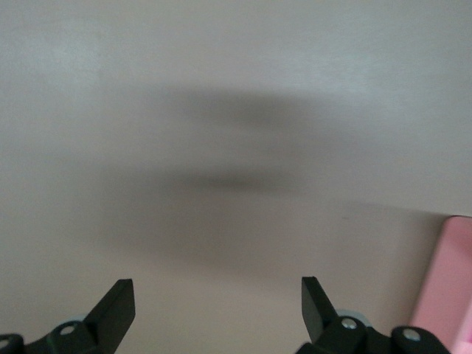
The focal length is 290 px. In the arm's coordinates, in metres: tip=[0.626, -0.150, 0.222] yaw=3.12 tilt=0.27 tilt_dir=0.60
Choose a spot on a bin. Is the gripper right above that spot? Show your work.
Bin: pixel (450, 284)
Where the gripper would land: (266, 177)
Error right in the image ≈ 0.213 m
Error up in the image ≈ -0.099 m
Image right, in the arm's axes = (cos(yaw), sin(yaw)) = (cos(3.12), sin(3.12)) = (-1.000, 0.022)
Image up, in the arm's axes = (-sin(yaw), cos(yaw)) = (-0.022, -1.000)
Move = error right × image right + error up × image up = 0.213 × (-1.000, 0.022) + (-0.099) × (-0.022, -1.000) = (-0.211, 0.104) m
Goal = tip + move = (0.626, -0.150) + (-0.211, 0.104) = (0.415, -0.046) m
Distance to move = √((-0.211)² + 0.104²) = 0.235 m
Lined up (within 0.02 m)? 0.235 ≥ 0.02, so no
